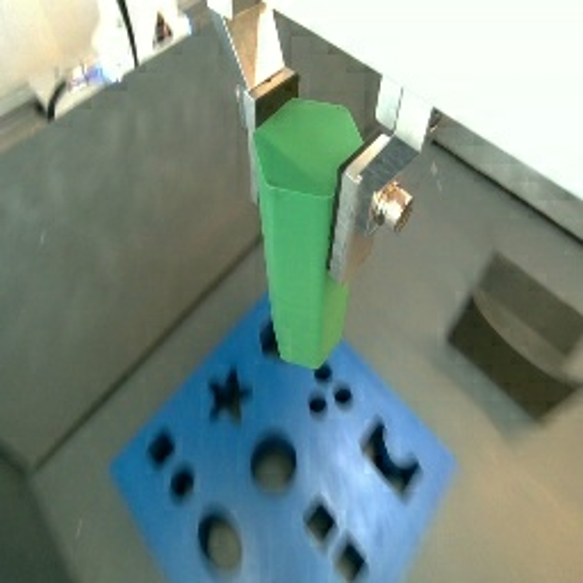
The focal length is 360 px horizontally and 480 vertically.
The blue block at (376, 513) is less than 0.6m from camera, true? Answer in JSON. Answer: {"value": true}
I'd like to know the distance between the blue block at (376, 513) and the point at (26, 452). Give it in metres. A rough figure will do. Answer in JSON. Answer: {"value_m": 0.35}
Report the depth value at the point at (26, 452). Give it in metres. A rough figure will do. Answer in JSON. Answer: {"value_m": 0.36}
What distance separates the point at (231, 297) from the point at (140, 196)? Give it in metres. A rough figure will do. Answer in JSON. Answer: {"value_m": 0.14}
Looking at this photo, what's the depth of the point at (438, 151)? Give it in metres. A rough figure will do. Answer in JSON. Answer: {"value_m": 0.59}
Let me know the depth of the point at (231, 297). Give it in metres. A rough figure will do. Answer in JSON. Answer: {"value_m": 0.46}
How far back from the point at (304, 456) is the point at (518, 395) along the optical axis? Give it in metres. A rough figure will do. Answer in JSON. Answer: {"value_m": 0.06}
